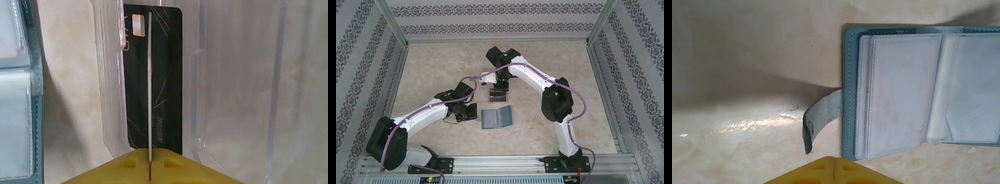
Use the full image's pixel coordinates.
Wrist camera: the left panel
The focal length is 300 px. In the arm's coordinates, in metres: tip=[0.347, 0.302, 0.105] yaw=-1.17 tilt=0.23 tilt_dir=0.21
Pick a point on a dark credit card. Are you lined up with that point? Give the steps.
Dark credit card: at (168, 80)
Where the gripper would land: (143, 77)
Error right in the image ≈ 0.010 m
Error up in the image ≈ 0.014 m
Image right, in the arm's axes = (cos(yaw), sin(yaw)) = (cos(-1.17), sin(-1.17)) = (0.390, -0.921)
Image up, in the arm's axes = (-sin(yaw), cos(yaw)) = (0.921, 0.390)
Move = error right · image right + error up · image up = 0.010 · (0.390, -0.921) + 0.014 · (0.921, 0.390) = (0.017, -0.004) m
Target = tip + move = (0.347, 0.302) + (0.017, -0.004) = (0.364, 0.298) m
Length of the move = √(0.017² + (-0.004)²) = 0.017 m
Lined up (within 0.02 m)? 0.017 < 0.02, so yes
